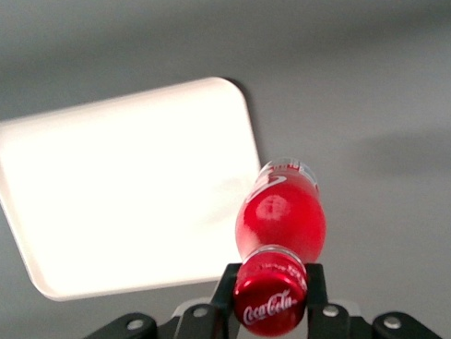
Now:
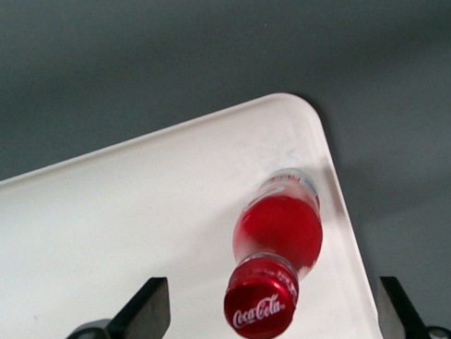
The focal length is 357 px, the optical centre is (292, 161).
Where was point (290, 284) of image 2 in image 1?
moved
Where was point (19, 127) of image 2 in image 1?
[51, 85]
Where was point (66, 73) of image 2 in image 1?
[82, 52]
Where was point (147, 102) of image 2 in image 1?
[134, 76]
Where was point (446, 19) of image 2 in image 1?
[338, 39]
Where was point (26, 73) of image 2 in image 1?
[56, 49]
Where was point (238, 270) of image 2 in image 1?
moved
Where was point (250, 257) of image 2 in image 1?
moved
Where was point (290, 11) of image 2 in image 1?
[232, 24]
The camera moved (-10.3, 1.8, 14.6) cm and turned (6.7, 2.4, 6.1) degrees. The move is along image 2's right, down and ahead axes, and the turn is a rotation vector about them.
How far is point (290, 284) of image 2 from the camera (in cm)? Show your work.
Match in image 1: it moved, so can't triangulate
Estimated depth ≈ 13.9 cm
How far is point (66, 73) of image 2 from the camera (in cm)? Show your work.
Match in image 1: (82, 52)
Lens distortion: small
Corrected for the turn = (82, 52) rotated by (-6.7, -2.4, -6.1) degrees = (59, 117)
Disparity in y = 117 − 73 = 44 px
Pixels from centre = 117 − 161 = -44 px
Depth = (focal length × move down − pixels from centre × move ahead) / disparity = (357 × 1.8 − (-44) × 14.6) / 44 = (642.6 − (-642.4)) / 44 = 1285 / 44 = 29.2 cm
